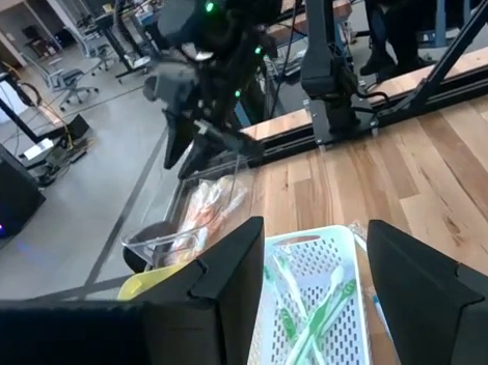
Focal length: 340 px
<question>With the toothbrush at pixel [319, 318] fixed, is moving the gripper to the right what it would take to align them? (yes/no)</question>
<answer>Yes</answer>
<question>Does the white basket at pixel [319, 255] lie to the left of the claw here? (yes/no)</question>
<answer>No</answer>
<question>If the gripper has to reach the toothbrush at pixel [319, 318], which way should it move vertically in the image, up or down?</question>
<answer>Down</answer>
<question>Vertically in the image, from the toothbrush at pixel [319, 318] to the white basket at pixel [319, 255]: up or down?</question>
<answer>Up</answer>
